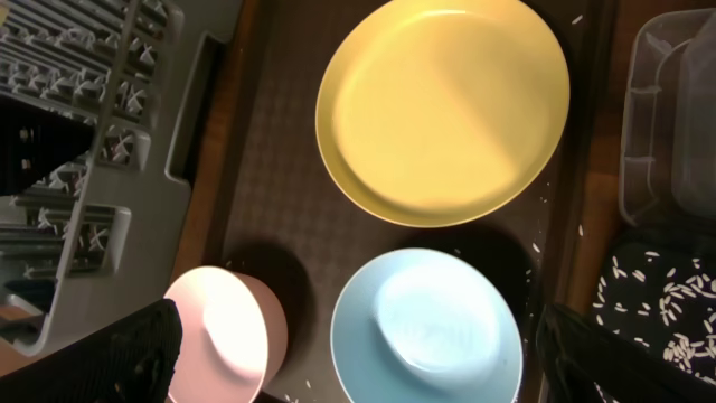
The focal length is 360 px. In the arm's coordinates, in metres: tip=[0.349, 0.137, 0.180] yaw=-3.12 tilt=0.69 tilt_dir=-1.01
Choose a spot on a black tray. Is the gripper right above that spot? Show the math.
Black tray: pixel (302, 240)
Where the gripper would land: (453, 285)
Offset right in the image ≈ -0.128 m
Offset up in the image ≈ 0.034 m
Image right, in the arm's axes = (cos(yaw), sin(yaw)) = (cos(-3.12), sin(-3.12)) = (-1.000, -0.022)
Image up, in the arm's axes = (-sin(yaw), cos(yaw)) = (0.022, -1.000)
Move = offset right · image right + offset up · image up = -0.128 · (-1.000, -0.022) + 0.034 · (0.022, -1.000) = (0.129, -0.031) m
Goal = tip + move = (0.349, 0.137) + (0.129, -0.031) = (0.478, 0.106) m
Distance to move = √(0.129² + (-0.031)²) = 0.133 m
Lined up (within 0.02 m)? 0.133 ≥ 0.02, so no
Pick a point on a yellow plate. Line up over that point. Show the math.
Yellow plate: pixel (441, 110)
Where the gripper would land: (453, 285)
Offset right in the image ≈ -0.005 m
Offset up in the image ≈ 0.132 m
Image right, in the arm's axes = (cos(yaw), sin(yaw)) = (cos(-3.12), sin(-3.12)) = (-1.000, -0.022)
Image up, in the arm's axes = (-sin(yaw), cos(yaw)) = (0.022, -1.000)
Move = offset right · image right + offset up · image up = -0.005 · (-1.000, -0.022) + 0.132 · (0.022, -1.000) = (0.008, -0.132) m
Goal = tip + move = (0.349, 0.137) + (0.008, -0.132) = (0.357, 0.005) m
Distance to move = √(0.008² + (-0.132)²) = 0.132 m
Lined up before the move (within 0.02 m)? 0.132 ≥ 0.02, so no
